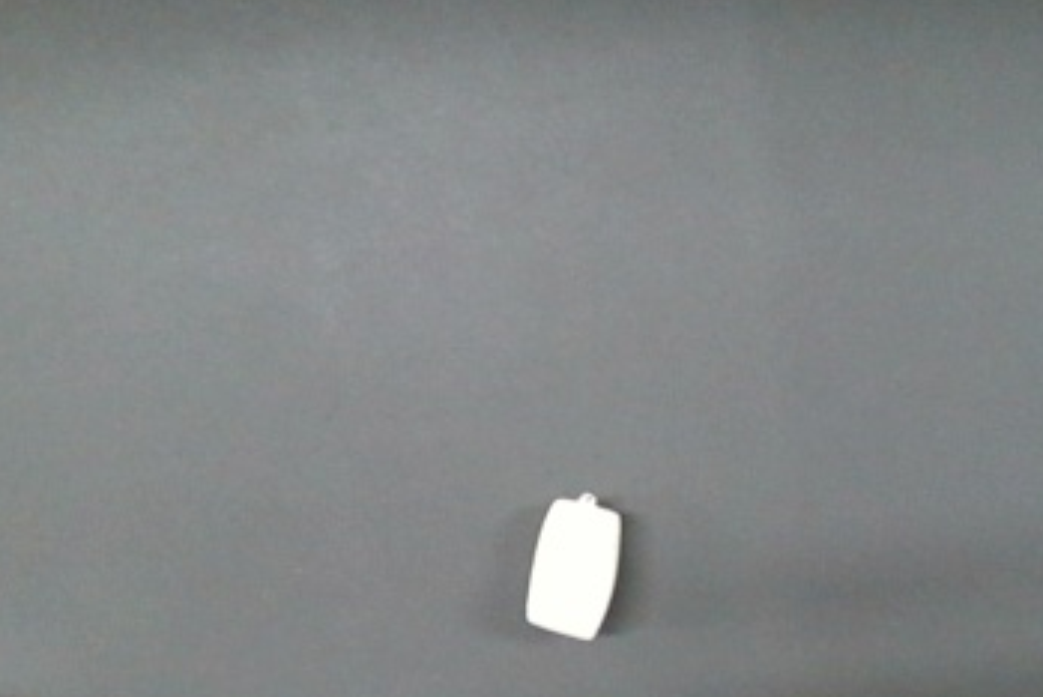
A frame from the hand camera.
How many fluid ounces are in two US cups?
16 fluid ounces
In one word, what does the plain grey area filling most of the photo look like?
Surface
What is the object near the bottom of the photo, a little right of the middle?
a small tag or fob with a loop
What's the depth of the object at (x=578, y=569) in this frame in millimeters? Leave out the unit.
559
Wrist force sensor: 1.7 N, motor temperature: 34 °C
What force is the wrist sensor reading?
The wrist sensor is reading 1.7 N.
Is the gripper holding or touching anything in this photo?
No gripper can be seen in the photo, and nothing appears to be held.
